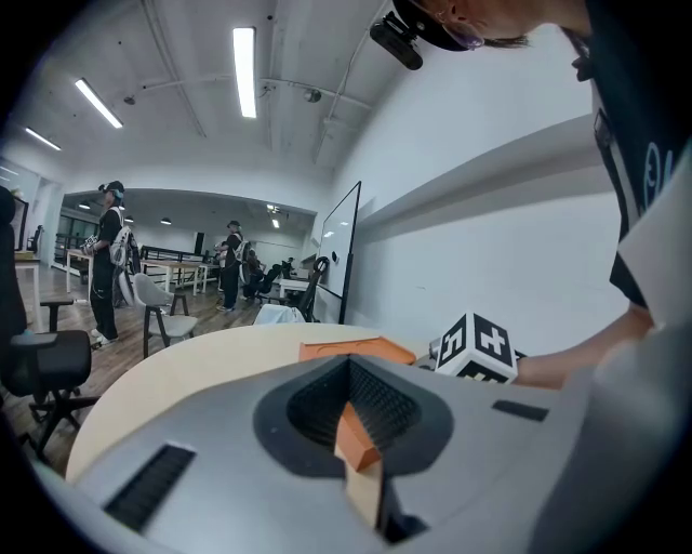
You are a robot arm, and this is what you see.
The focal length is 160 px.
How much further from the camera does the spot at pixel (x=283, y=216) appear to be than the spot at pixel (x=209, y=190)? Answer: Roughly 2.28 m
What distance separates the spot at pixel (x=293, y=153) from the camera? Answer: Roughly 2.72 m
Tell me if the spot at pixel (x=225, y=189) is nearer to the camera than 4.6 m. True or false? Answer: True
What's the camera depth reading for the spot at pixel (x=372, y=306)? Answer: Roughly 1.32 m
